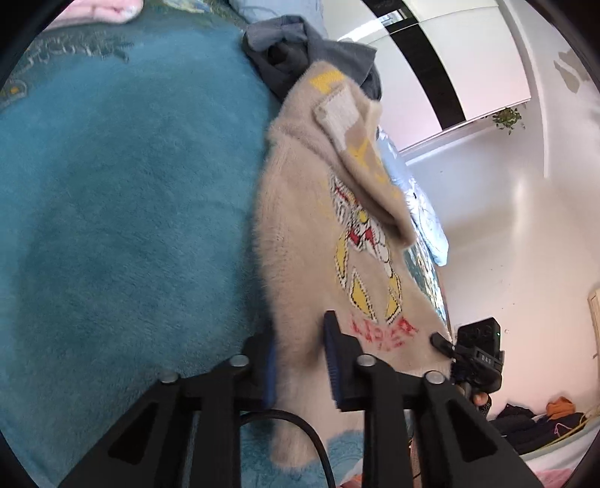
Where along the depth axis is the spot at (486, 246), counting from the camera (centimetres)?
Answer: 187.7 cm, roughly.
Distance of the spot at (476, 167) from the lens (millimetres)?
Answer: Roughly 2175 mm from the viewpoint.
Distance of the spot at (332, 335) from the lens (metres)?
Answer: I'd say 0.103 m.
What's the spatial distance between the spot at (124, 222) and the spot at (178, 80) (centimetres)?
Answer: Just about 14.6 cm.
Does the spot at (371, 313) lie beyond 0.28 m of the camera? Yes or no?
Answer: No
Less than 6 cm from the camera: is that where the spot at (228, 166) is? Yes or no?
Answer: No
